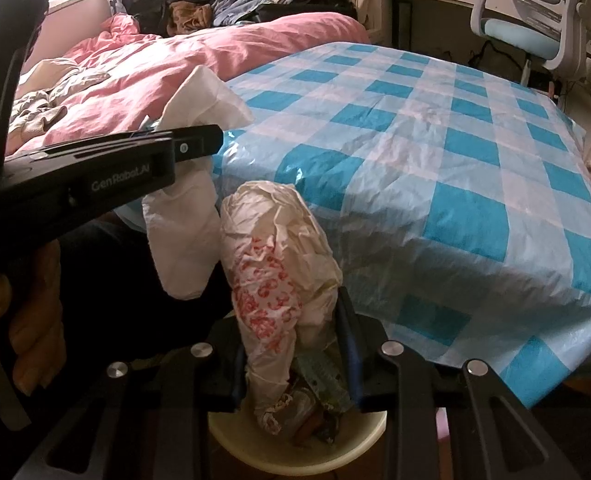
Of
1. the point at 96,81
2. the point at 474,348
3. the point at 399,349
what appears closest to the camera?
the point at 399,349

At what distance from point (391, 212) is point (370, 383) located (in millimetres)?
122

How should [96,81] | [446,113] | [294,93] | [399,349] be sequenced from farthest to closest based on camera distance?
[96,81], [294,93], [446,113], [399,349]

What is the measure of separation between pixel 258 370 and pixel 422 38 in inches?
69.65

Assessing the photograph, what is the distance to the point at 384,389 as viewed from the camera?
6.5 centimetres

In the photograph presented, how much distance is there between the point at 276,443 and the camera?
359mm

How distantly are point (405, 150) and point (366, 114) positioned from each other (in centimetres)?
7.8

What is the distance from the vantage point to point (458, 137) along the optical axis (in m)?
0.227

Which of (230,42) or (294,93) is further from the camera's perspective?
(230,42)

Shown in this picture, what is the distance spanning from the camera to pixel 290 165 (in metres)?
0.203

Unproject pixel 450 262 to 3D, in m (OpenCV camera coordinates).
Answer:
(0.095, 0.014, 0.155)

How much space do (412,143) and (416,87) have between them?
176 mm

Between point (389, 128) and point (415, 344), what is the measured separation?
20.1 centimetres

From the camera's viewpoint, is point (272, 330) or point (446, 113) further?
point (446, 113)

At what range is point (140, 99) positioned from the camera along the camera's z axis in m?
0.301

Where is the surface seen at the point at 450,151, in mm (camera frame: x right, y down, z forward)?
(133, -74, 209)

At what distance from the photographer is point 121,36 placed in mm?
814

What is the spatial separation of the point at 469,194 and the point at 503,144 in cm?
12.0

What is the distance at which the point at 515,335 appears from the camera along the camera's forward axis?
0.156 metres

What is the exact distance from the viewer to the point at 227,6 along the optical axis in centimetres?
80.8

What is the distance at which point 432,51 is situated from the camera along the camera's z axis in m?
1.205

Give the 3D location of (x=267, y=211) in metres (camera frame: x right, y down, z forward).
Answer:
(-0.010, -0.010, 0.103)

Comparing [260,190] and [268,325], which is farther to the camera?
[260,190]
